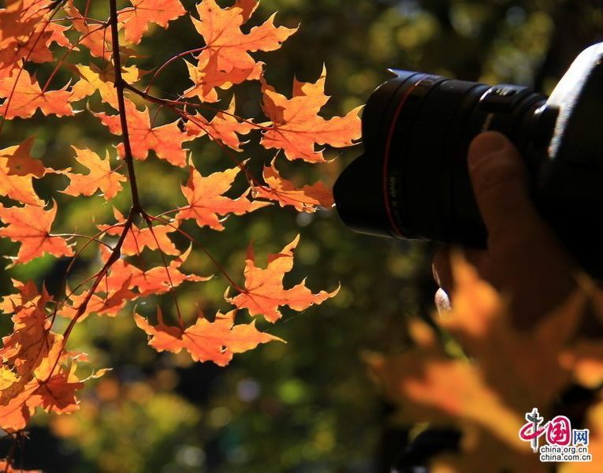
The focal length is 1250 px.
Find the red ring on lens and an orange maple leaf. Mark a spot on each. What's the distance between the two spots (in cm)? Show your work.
Red ring on lens: at (386, 156), depth ≈ 66.6 cm
Orange maple leaf: at (205, 337), depth ≈ 63.0 cm
Offset across the image ≈ 13.3 cm
Depth offset = 66.6 − 63.0 = 3.6 cm
Straight-line distance = √(offset across the image² + depth offset²) = √(13.3² + 3.6²) = 13.8 cm
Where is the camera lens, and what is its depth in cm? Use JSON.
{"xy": [433, 154], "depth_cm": 64.9}
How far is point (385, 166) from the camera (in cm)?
66.6
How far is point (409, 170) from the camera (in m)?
0.66
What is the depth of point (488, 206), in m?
0.59
